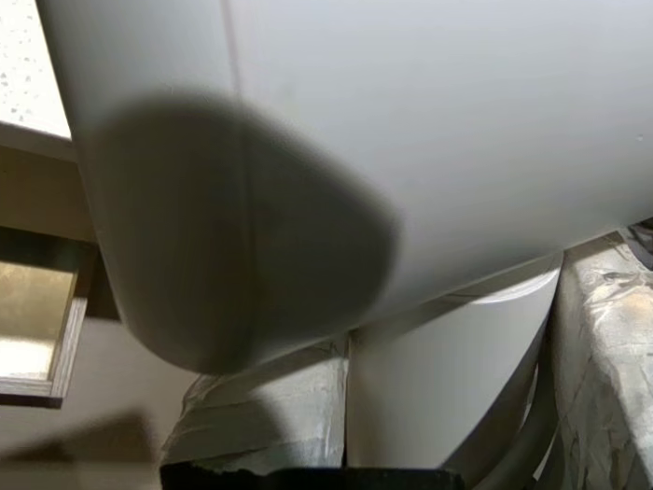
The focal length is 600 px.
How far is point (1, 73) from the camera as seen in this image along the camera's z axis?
1.314 feet

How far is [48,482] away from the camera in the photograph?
858 millimetres

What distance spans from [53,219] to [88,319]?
289 mm

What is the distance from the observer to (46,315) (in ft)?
2.974

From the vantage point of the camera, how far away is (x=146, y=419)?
0.927m

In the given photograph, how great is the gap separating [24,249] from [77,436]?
0.273 m

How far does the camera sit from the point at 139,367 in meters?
0.938

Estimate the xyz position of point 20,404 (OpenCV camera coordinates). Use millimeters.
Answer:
(-403, 211, 861)

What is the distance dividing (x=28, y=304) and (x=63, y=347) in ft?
0.499

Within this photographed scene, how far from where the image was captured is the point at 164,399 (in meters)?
0.943

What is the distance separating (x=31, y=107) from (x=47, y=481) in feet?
2.068

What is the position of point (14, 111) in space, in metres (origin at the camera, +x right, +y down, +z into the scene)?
(-0.194, -0.084, 0.398)

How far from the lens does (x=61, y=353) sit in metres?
0.789

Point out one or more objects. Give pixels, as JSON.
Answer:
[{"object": "hair dryer", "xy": [538, 48]}]

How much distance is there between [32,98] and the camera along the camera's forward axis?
0.405 meters
